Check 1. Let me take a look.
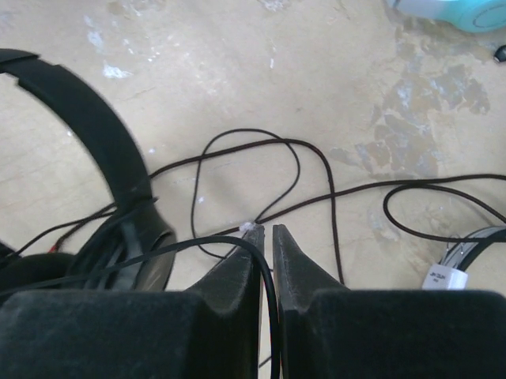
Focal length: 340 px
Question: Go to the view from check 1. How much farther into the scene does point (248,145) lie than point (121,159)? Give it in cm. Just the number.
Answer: 19.1

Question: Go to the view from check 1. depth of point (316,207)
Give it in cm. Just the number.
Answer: 35.8

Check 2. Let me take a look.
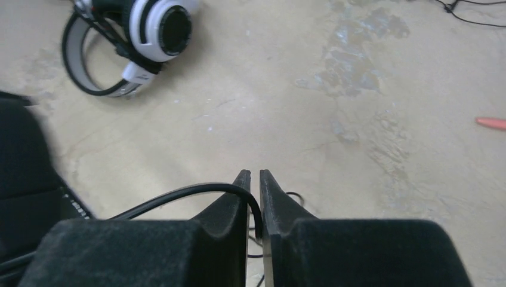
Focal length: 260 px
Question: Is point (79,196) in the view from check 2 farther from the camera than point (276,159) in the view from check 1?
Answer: yep

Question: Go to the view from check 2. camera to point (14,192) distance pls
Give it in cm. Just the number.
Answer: 9.9

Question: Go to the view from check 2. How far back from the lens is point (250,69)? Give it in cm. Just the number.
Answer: 38.8

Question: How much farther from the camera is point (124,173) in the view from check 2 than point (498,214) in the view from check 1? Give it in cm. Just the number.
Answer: 9.4

